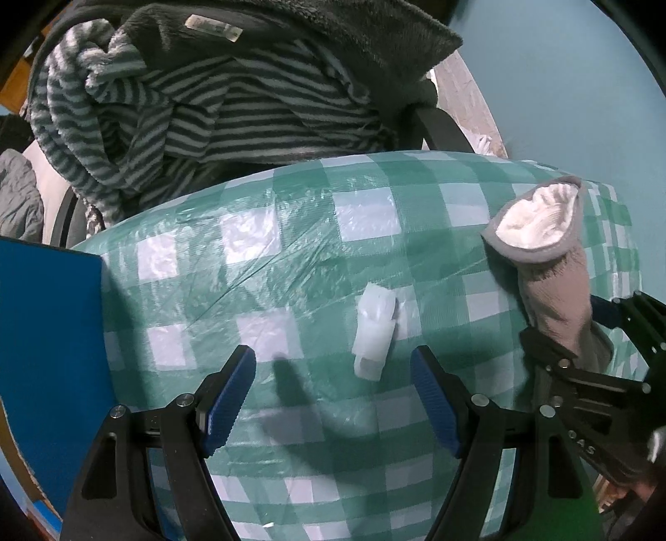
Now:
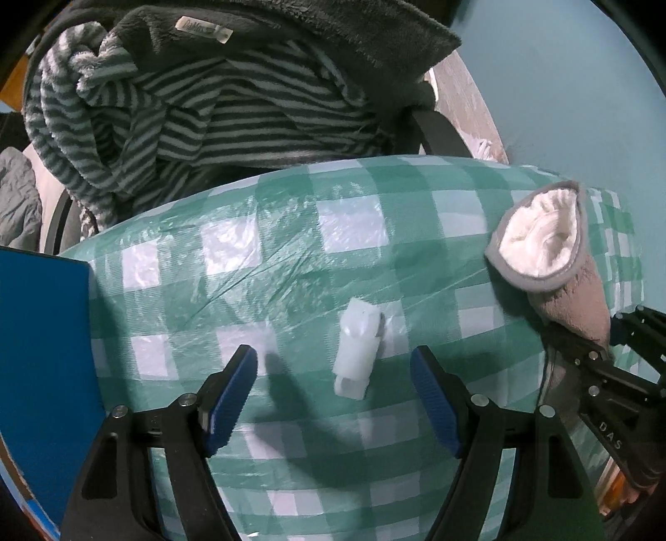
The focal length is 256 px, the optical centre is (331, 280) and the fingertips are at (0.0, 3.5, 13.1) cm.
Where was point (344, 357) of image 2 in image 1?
[362, 338]
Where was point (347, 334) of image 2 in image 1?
[365, 317]
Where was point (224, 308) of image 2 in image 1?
[244, 295]
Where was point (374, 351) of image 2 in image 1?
[390, 332]
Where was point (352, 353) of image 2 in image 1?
[370, 334]
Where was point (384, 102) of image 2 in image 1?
[386, 100]
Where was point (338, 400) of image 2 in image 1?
[355, 382]
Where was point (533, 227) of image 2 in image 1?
[533, 218]
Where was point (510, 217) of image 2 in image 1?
[510, 207]
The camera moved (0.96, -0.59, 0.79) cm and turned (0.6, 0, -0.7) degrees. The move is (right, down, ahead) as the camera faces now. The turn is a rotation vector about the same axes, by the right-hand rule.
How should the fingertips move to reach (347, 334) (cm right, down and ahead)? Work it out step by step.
In image 1: (365, 317)
Lens distortion: small
Without the rotation = (365, 317) rotated by (-0.6, 0, 0.7) degrees = (365, 320)
Shift in x = 365 - 347 = 18 px
Pixels from centre = 365 - 331 = 34 px
Depth = (focal length * move right - pixels from centre * move ahead) / shift = (256 * 0.96 - 34 * 0.79) / 18 = (245.76 - 26.86) / 18 = 218.9 / 18 = 12.2 cm
Right of the camera = (x - centre x) * depth / focal length = (347 - 331) * 12.2 / 256 = 0.8 cm
Down from the camera = (y - centre y) * depth / focal length = (334 - 280) * 12.2 / 256 = 2.6 cm
From the fingertips = (right, down, depth) - fingertips = (0.8, 2.6, 12.2) - (0.0, 3.5, 13.1) = (0.8, -0.9, -0.9) cm
If I closed now, would that point be between the fingertips? maybe
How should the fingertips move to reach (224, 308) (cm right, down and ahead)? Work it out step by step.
In image 1: (244, 295)
Lens distortion: too large to triangulate
Depth ~ 13.3 cm
Right of the camera ~ -6.0 cm
Down from the camera ~ 1.6 cm
From the fingertips = (right, down, depth) - fingertips = (-6.0, 1.6, 13.3) - (0.0, 3.5, 13.1) = (-6.0, -1.9, 0.2) cm
If I closed now, would that point be between the fingertips? no
